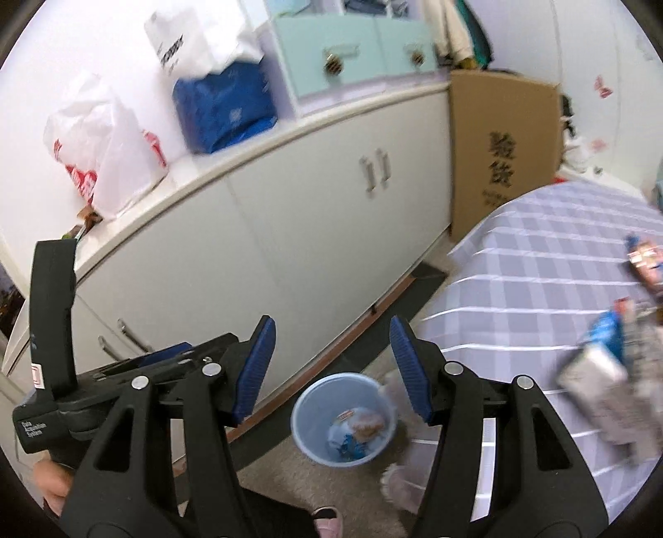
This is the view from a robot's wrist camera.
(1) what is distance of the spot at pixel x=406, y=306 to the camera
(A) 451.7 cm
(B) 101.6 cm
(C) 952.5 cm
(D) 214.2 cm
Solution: B
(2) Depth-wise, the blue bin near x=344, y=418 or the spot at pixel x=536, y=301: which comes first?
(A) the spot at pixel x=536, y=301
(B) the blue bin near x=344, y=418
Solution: A
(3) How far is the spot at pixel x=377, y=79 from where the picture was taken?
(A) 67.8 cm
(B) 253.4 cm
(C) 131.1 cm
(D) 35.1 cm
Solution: A
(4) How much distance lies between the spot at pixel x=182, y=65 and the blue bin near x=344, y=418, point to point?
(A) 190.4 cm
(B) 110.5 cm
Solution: B
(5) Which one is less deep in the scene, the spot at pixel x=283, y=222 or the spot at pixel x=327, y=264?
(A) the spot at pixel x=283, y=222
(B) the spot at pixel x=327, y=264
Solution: A
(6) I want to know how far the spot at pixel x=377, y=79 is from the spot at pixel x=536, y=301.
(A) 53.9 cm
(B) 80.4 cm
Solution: B
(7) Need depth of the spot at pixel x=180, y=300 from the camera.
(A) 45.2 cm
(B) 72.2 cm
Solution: A
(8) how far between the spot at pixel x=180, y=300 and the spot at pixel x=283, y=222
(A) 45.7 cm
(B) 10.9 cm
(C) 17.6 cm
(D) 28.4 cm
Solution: D
